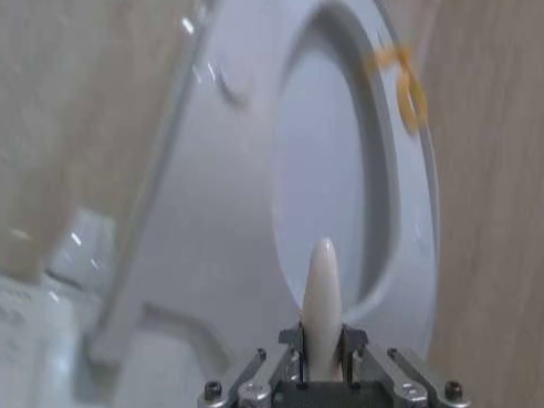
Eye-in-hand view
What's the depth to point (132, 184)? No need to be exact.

22 inches

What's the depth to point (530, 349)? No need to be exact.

23 inches

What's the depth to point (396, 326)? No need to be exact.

16 inches

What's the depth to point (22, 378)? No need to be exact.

10 inches

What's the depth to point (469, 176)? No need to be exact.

31 inches

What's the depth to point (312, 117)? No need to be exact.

19 inches

